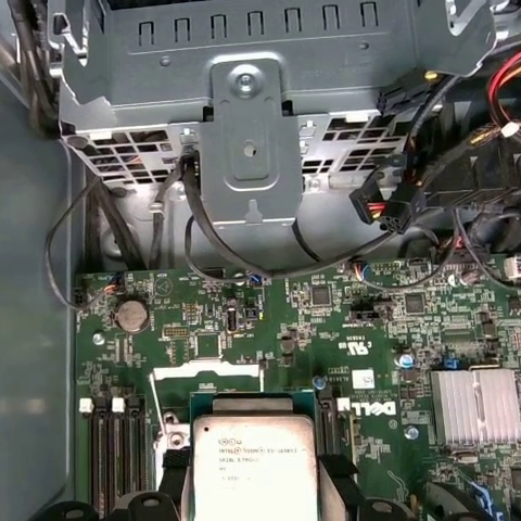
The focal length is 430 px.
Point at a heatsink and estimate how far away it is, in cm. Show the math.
Pixel: (475, 402)
Edges: (434, 409), (519, 405)
Apparent span = √((519 - 434)² + (409 - 405)²) = 85 px
True span ≈ 4.9 cm
Distance from the camera = focal length · true span / apparent span = 430 · 4.9 / 85 = 24.8 cm
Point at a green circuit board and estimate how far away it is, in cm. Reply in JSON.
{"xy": [345, 331], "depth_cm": 27.2}
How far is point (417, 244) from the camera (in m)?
0.289
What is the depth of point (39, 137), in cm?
25.0
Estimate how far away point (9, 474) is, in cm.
20.2
